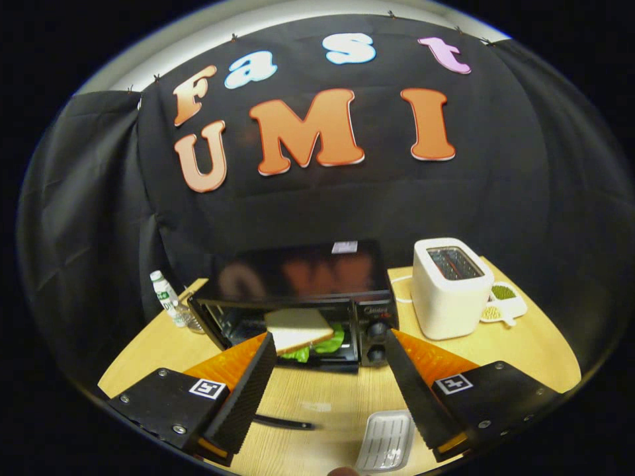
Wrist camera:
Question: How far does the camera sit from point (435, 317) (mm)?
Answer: 304 millimeters

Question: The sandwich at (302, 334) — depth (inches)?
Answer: 11.4 inches

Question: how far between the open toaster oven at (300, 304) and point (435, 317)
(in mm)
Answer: 236 millimeters

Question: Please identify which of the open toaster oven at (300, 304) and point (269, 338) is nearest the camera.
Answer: point (269, 338)

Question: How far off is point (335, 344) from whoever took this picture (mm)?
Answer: 287 millimeters

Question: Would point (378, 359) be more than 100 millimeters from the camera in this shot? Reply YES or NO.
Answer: YES

